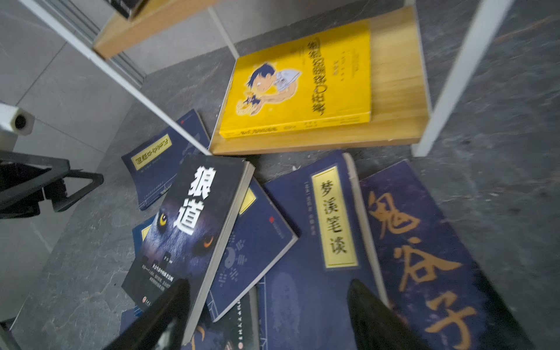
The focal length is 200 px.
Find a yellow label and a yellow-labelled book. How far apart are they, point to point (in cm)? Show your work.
Yellow label: at (339, 252), depth ≈ 18.2 cm
Yellow-labelled book: at (300, 85), depth ≈ 27.0 cm
Gap across the image ≈ 18.4 cm
Depth gap = 27.0 - 18.2 = 8.8 cm
Distance = √(gap across the image² + depth gap²) = √(18.4² + 8.8²) = 20.4 cm
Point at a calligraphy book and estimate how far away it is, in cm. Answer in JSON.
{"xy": [444, 298], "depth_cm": 15.6}
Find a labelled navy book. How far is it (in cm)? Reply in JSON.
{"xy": [263, 237], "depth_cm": 23.3}
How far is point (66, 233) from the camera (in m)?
0.48
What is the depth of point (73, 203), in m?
0.32
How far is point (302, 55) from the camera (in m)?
0.29
